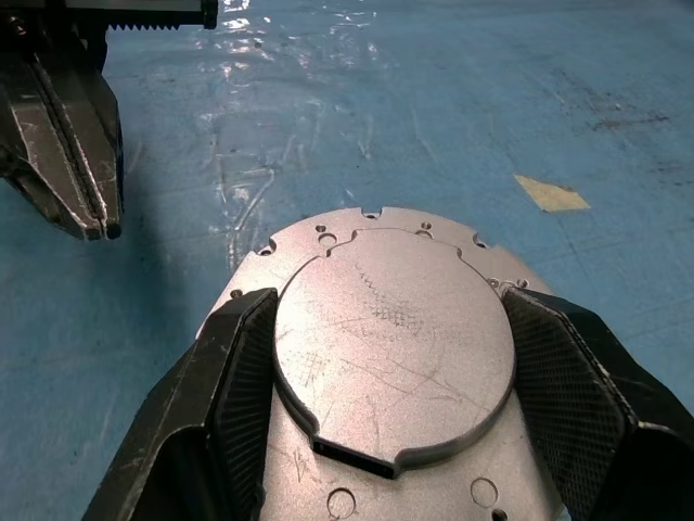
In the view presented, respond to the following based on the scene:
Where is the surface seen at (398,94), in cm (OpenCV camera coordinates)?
(3.3, -9.9, 25.3)

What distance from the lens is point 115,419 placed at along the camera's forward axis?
0.117 metres

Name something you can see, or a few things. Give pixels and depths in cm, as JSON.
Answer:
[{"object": "raised round lid", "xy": [389, 346], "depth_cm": 9.2}]

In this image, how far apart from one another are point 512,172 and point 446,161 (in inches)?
1.29

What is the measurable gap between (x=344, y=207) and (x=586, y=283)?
0.101 meters

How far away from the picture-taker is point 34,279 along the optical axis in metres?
0.148

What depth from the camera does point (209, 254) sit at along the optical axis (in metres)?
0.162

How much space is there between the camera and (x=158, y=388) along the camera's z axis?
0.224 feet

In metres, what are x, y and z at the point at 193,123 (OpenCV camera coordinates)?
(-0.077, -0.072, 0.222)

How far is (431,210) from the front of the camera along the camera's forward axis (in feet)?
0.616

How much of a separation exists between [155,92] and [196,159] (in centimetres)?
6.9

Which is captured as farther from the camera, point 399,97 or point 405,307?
point 399,97

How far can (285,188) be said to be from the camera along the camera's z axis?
0.192 m

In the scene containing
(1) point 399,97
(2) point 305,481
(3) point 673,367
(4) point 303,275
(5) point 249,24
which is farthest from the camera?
(5) point 249,24

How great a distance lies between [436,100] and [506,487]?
0.222 m

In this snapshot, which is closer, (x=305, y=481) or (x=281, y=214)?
(x=305, y=481)

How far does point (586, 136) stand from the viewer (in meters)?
0.236

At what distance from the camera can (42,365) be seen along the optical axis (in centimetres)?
12.7
